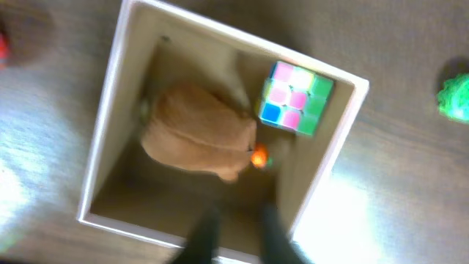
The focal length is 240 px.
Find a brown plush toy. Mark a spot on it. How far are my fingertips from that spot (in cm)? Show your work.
Where the fingertips would meet: at (231, 218), depth ~ 9.5 cm
Brown plush toy: at (199, 138), depth ~ 21.0 cm
Forward = object depth - fingertip depth = 21.0 - 9.5 = 11.5 cm
Right of the fingertips ~ -2.9 cm
Down from the fingertips ~ -2.9 cm
Total distance = sqrt(forward**2 + right**2 + down**2) = sqrt(11.5**2 + (-2.9)**2 + (-2.9)**2) = 12.2 cm
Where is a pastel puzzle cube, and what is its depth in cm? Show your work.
Position in the image: (297, 92)
Edge pixels: (264, 89), (323, 109)
Size in pixels = sqrt((323 - 264)**2 + (109 - 89)**2) = 62 px
True size ~ 6.1 cm
Distance from the camera = focal length * true size / size in pixels = 240 * 6.1 / 62 = 23.6 cm
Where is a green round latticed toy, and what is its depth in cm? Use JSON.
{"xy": [453, 95], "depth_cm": 27.0}
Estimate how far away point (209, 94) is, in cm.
22.7
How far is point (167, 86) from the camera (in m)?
0.274
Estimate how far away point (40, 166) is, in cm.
29.2
